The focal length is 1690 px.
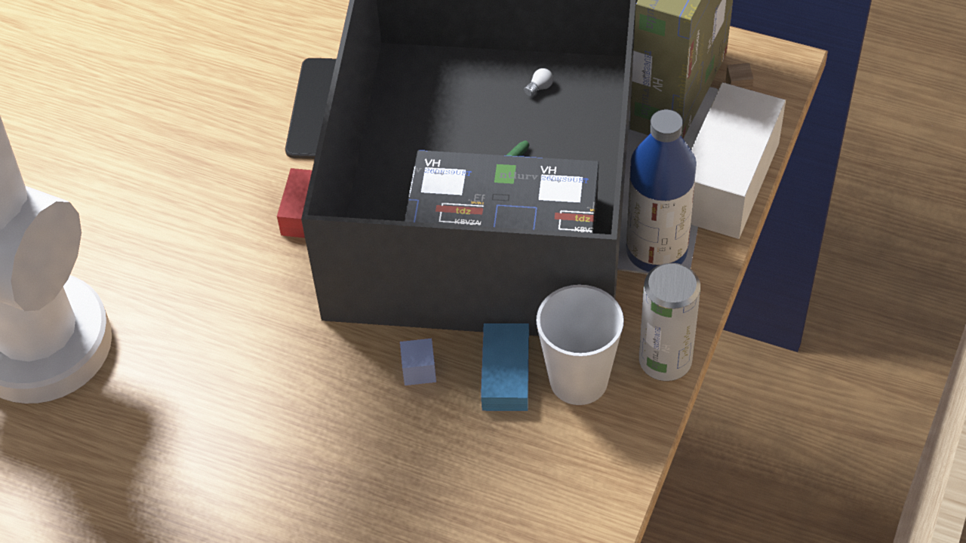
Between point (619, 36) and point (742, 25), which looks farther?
point (742, 25)

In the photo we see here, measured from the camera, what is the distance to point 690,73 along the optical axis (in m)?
1.788

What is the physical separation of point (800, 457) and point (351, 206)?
3.789ft

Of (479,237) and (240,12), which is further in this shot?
(240,12)

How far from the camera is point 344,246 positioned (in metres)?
1.636

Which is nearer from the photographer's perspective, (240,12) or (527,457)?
(527,457)

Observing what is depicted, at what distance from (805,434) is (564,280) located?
47.53 inches

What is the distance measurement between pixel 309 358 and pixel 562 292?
0.278 m

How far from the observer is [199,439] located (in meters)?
1.665

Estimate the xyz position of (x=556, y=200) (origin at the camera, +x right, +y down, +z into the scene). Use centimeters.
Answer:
(7.6, -7.4, 174.5)

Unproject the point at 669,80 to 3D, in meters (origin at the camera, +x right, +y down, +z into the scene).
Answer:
(0.197, -0.203, 1.790)

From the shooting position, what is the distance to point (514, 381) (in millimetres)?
1662

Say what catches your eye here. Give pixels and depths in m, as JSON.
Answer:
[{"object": "bottle", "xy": [660, 194], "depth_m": 1.658}, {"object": "can", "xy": [669, 321], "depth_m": 1.597}]

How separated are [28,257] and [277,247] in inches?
12.82

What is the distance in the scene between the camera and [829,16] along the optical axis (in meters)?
2.219

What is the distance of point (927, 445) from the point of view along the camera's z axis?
2.343 metres

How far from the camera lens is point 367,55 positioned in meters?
1.887

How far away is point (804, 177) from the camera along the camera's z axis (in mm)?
2483
